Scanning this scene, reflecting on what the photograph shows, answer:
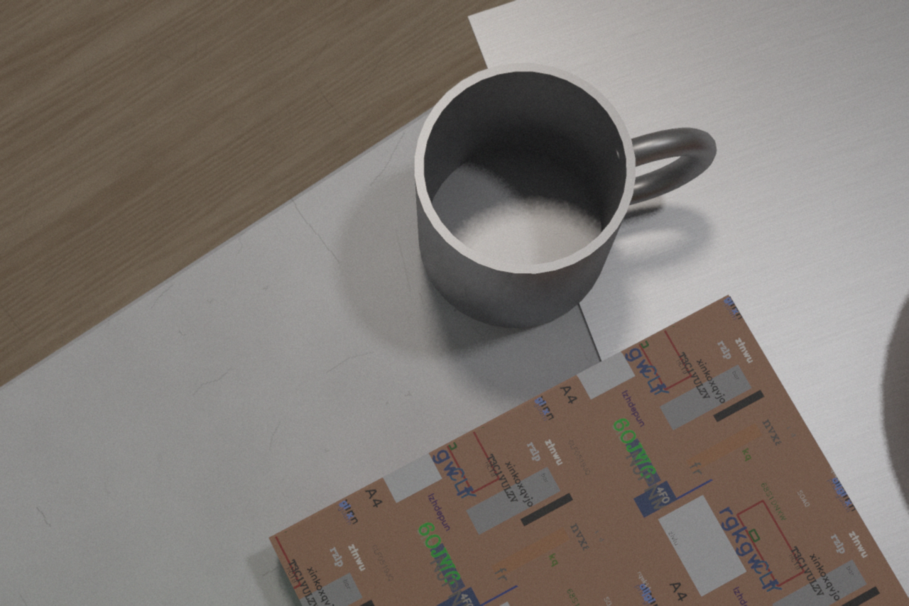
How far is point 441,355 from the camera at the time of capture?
571 millimetres

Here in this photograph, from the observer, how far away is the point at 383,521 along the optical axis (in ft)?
1.727

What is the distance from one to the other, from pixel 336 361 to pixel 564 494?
10.5 cm

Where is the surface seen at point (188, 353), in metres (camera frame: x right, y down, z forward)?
(-0.103, 0.020, 0.570)

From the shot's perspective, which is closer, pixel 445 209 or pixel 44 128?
pixel 445 209

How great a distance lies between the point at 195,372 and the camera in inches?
22.38

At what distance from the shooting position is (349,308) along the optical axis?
0.575 meters

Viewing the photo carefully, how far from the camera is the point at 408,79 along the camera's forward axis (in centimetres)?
125.0

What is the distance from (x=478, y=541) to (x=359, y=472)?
0.060m

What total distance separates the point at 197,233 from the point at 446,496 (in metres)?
0.730

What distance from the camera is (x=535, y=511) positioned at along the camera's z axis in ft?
1.731

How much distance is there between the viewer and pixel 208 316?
1.882 feet

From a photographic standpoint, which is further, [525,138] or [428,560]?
[525,138]

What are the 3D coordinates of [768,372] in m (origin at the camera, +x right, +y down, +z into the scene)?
(0.114, 0.026, 0.540)

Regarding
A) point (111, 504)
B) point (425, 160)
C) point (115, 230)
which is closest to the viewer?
point (425, 160)

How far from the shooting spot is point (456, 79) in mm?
1250

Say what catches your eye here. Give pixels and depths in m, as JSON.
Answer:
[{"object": "mug", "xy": [533, 189], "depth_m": 0.580}]

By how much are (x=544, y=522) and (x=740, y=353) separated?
3.75 inches
